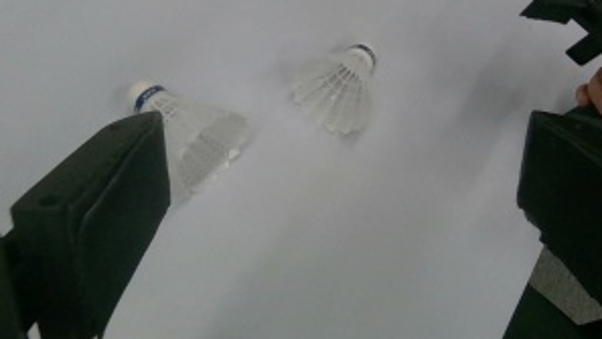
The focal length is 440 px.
Q1. What would you say the width of the white shuttlecock at (331, 86) is? Round it.
A1. Measured across, the white shuttlecock at (331, 86) comes to 6 centimetres.

